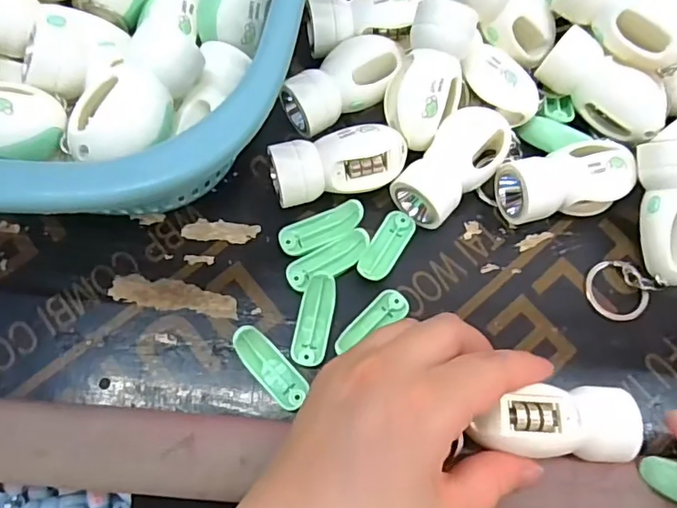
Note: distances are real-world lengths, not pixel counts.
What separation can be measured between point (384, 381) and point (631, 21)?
0.678ft

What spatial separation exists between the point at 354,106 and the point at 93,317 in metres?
0.16

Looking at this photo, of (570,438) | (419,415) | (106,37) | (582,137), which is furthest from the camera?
(582,137)

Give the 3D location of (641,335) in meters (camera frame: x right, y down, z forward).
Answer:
(0.143, 0.039, 0.259)

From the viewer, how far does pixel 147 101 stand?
0.22 m

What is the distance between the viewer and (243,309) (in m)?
0.25

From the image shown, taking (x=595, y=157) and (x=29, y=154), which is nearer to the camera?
(x=29, y=154)

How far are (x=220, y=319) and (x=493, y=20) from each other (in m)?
0.20

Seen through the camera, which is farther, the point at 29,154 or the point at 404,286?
the point at 404,286

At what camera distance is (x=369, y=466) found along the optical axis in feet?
0.55

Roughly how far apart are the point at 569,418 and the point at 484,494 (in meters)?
0.05

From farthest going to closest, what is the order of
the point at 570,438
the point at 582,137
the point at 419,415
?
the point at 582,137 → the point at 570,438 → the point at 419,415

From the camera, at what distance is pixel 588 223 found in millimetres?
277

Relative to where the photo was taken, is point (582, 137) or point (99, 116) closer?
point (99, 116)

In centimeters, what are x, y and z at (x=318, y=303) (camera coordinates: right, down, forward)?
(-0.9, 2.3, 24.7)

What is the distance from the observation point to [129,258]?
257 mm

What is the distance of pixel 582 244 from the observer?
27.3 centimetres

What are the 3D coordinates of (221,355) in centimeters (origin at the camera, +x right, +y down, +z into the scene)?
(-5.3, 4.6, 24.4)

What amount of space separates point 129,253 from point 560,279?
0.683 ft

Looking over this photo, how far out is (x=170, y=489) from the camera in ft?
0.69

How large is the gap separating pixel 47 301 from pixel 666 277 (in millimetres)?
284

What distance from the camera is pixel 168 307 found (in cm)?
25.0

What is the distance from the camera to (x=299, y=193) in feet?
0.83
